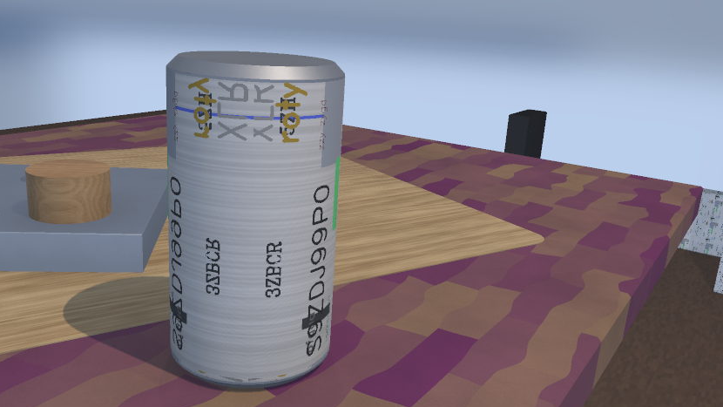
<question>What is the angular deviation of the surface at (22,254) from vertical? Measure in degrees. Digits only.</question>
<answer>0</answer>
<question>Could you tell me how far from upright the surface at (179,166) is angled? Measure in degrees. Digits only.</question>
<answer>0</answer>
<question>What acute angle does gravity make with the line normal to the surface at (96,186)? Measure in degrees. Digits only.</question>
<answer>90</answer>
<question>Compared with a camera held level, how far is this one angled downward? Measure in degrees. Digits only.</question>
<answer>16</answer>
